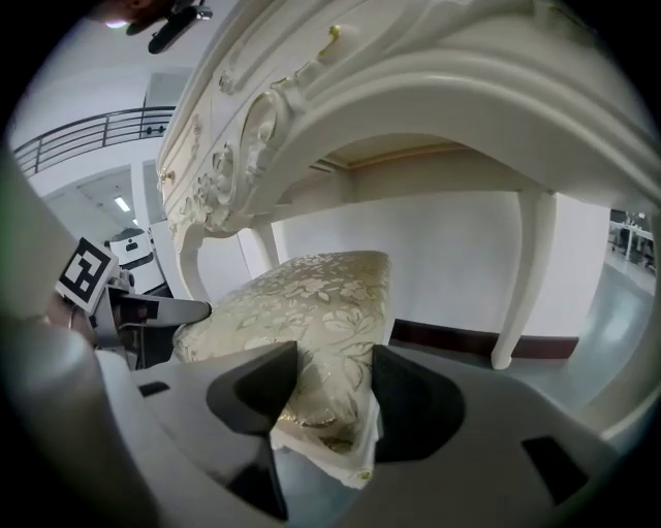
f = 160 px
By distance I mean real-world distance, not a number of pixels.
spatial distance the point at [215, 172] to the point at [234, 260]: 47.6 inches
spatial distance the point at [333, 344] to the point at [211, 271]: 48.6 inches
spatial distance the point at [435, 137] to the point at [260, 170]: 11.7 inches
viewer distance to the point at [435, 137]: 7.5 inches
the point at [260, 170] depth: 3.3 inches
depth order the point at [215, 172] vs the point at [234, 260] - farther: the point at [234, 260]
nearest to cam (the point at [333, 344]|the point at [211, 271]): the point at [333, 344]
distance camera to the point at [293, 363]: 3.4 inches
